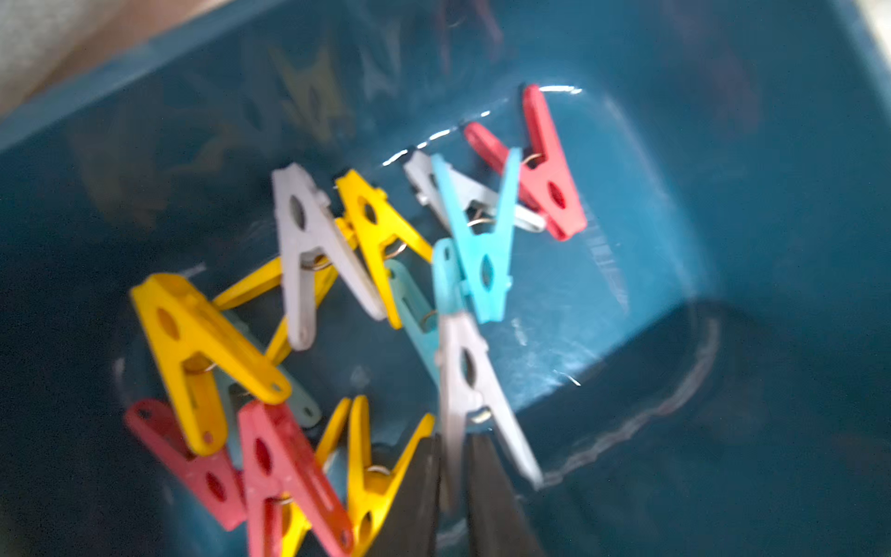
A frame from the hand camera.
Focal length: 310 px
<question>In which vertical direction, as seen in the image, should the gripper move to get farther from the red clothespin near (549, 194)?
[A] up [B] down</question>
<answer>B</answer>
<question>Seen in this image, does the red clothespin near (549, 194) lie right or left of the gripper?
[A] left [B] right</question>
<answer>B</answer>
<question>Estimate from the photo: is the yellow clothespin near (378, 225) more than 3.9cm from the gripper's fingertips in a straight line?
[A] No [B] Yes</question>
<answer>B</answer>
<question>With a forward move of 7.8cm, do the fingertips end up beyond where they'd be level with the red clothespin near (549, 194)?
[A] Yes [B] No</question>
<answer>A</answer>
